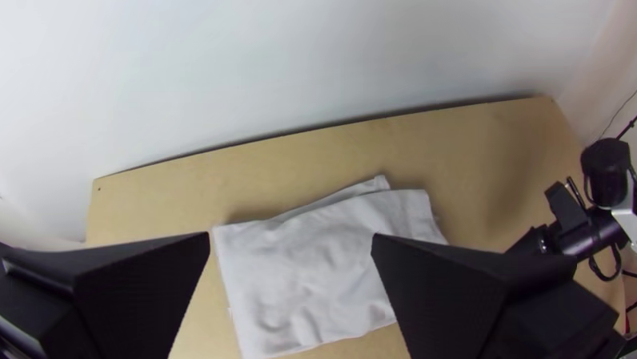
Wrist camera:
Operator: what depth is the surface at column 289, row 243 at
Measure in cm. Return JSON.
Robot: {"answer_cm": 39.4}
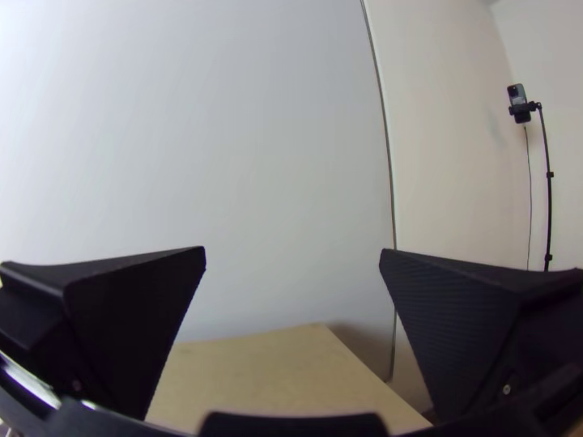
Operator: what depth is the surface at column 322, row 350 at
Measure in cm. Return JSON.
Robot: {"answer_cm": 50.1}
